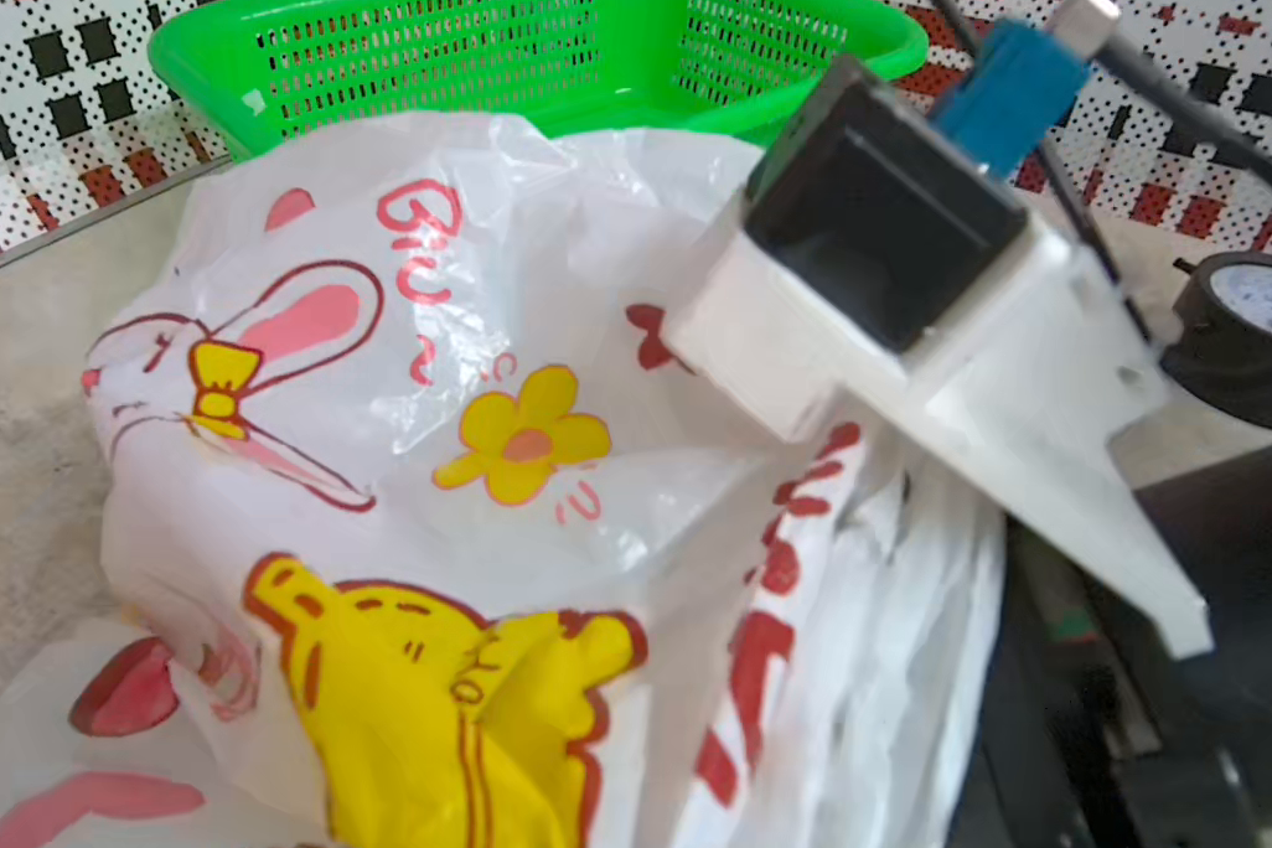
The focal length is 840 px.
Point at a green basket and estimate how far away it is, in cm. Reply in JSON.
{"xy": [580, 35], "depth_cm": 59.4}
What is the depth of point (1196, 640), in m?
0.12
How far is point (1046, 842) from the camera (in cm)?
12.4
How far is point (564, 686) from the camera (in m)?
0.10
